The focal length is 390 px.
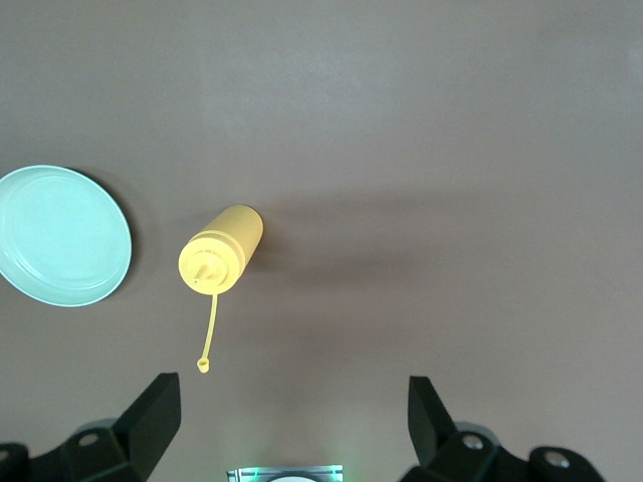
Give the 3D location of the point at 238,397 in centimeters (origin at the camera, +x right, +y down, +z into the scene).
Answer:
(-13.8, 24.9, 62.4)

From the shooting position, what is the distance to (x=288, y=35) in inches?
18.80

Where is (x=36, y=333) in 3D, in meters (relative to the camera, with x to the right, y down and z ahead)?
(-0.440, 0.140, 0.590)

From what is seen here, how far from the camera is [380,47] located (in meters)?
0.481

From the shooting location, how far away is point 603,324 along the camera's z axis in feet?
1.940

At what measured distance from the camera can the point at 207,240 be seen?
0.381 metres

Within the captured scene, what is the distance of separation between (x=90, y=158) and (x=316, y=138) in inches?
12.00

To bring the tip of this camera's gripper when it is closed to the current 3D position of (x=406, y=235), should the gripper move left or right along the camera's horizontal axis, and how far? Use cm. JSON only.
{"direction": "right", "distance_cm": 12.7}

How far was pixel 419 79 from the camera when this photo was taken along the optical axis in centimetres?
49.2

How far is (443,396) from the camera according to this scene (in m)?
0.625

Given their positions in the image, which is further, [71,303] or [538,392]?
[538,392]

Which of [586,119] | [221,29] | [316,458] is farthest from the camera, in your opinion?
[316,458]

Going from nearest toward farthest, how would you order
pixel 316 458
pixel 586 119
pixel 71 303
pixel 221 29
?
1. pixel 221 29
2. pixel 586 119
3. pixel 71 303
4. pixel 316 458

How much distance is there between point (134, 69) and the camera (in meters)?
0.488

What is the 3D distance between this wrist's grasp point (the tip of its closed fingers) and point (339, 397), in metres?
0.499

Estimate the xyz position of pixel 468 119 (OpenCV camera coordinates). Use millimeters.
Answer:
(189, -161, 506)

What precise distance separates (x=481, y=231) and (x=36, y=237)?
0.627m

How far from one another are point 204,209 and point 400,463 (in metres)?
0.534

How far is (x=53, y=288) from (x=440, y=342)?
1.901 ft

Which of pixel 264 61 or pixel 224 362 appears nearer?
pixel 264 61

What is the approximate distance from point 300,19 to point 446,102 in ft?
0.689

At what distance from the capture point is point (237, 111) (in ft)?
1.647

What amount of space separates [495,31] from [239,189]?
0.382 m

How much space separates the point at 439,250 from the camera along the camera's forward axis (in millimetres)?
555

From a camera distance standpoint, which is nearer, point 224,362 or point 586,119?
point 586,119

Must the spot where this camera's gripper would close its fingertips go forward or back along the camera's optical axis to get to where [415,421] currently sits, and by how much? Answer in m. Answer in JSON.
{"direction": "back", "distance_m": 0.027}

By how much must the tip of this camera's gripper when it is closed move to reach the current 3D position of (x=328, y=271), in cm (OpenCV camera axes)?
(1.7, -1.8, 39.9)
